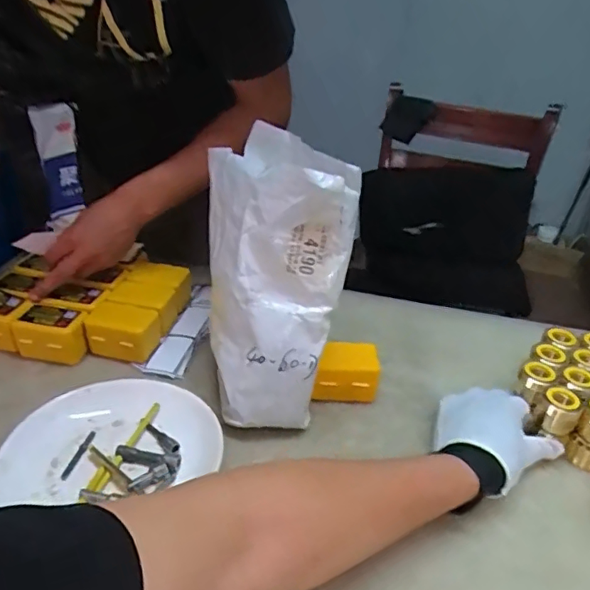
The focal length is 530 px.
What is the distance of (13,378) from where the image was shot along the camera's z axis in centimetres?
62.5

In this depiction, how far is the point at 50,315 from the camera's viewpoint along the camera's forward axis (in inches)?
25.92

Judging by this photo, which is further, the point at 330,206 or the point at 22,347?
the point at 22,347

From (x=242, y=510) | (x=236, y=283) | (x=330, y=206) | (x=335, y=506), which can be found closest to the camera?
(x=242, y=510)

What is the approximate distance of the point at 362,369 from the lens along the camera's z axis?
1.996 feet

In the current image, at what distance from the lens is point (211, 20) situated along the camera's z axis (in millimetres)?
717

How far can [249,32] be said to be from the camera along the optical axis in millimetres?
842

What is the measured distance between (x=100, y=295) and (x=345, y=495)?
45.1cm

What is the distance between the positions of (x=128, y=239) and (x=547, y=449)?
1.806ft

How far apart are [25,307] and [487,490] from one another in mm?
567

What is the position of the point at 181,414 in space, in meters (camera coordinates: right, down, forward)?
(-0.121, 0.127, 0.570)

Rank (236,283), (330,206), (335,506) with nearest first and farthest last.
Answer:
(335,506)
(330,206)
(236,283)

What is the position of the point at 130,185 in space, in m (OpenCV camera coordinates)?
(-0.205, -0.136, 0.666)

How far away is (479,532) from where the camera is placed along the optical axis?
1.580 feet

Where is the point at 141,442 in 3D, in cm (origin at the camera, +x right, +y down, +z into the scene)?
(-15.6, 15.0, 54.3)

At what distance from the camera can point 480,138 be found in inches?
54.87

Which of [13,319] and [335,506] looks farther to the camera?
[13,319]

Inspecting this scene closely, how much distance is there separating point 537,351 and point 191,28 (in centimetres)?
57.9

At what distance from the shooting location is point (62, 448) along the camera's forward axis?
0.536m

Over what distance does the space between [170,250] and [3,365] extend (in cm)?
27.2

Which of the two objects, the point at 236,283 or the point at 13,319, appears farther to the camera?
the point at 13,319

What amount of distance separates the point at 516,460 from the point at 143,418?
0.375 m

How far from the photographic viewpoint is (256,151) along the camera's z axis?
0.713 metres
